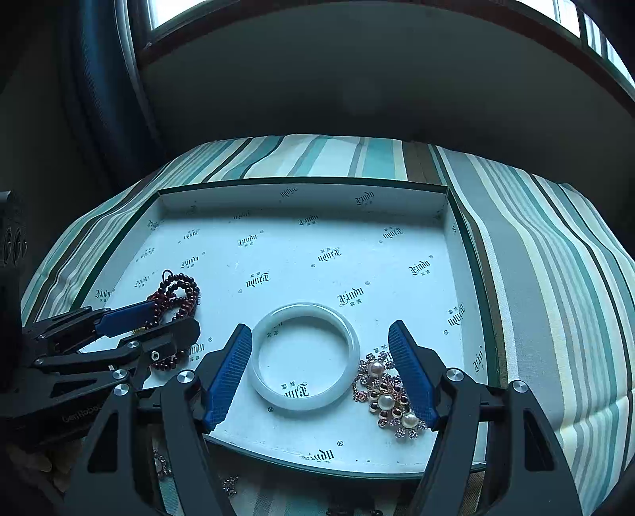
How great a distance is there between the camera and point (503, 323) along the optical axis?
5.45 inches

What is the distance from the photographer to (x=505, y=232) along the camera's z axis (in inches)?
7.84

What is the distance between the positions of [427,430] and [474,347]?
5.6 centimetres

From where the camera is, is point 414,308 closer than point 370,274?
Yes

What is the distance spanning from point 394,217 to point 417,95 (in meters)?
0.498

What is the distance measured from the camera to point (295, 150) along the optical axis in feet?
1.146

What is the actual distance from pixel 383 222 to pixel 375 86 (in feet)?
1.655

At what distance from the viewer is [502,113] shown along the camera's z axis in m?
0.412

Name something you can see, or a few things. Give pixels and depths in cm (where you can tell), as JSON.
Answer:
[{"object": "dark red bead necklace", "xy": [174, 293]}, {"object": "pale jade bangle", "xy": [306, 357]}, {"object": "striped table", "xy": [535, 278]}, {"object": "shallow white-lined box", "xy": [301, 199], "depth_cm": 22.9}]

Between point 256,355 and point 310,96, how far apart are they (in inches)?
25.76

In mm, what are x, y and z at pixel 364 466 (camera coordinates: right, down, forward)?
(24, 107, 96)

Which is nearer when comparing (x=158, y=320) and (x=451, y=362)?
(x=451, y=362)

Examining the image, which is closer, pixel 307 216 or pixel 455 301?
pixel 455 301

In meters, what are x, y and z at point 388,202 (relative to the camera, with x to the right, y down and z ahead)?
(0.063, -0.058, 0.212)

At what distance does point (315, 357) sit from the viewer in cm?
14.3

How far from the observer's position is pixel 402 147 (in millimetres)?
361

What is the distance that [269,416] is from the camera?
0.393ft

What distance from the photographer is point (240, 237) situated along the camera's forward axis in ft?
0.725
